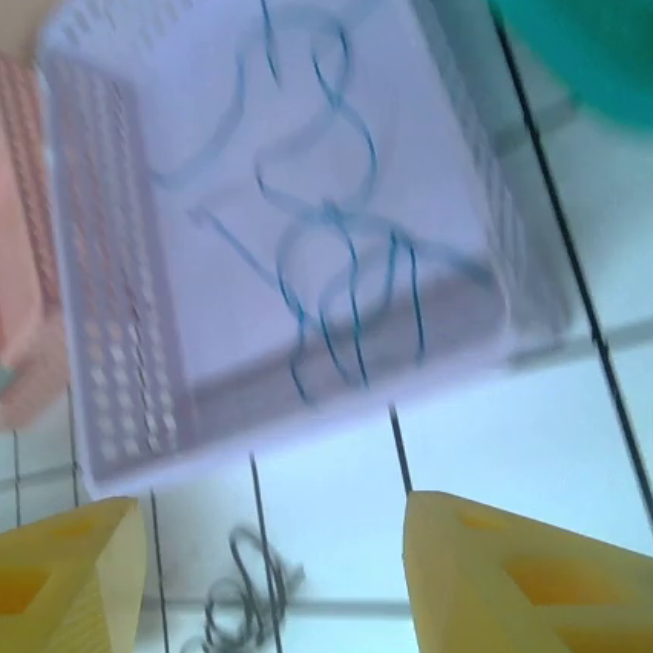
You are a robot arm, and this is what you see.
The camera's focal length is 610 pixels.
Which of the two, the perforated lilac plastic basket @ [215, 345] or the teal basket @ [636, 13], is closer to the fingers of the gripper?
A) the perforated lilac plastic basket B) the teal basket

B

